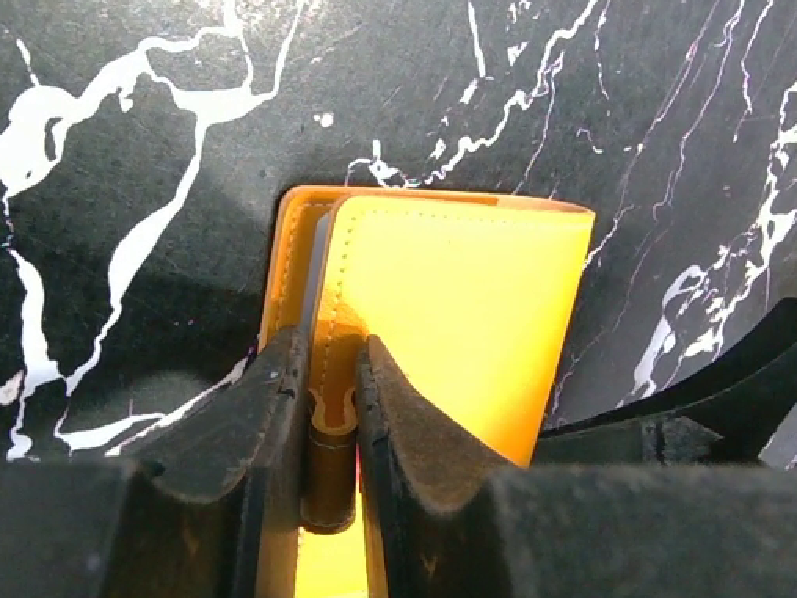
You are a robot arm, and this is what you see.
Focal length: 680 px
<question>How much lateral travel brings the tool tip in line with the wallet? Tell me briefly.</question>
<answer>For the wallet: 0.024 m right.</answer>
<question>fingertips to the wallet, forward component along the approach axis only? Tell me briefly.</question>
<answer>Looks like 0.013 m.</answer>
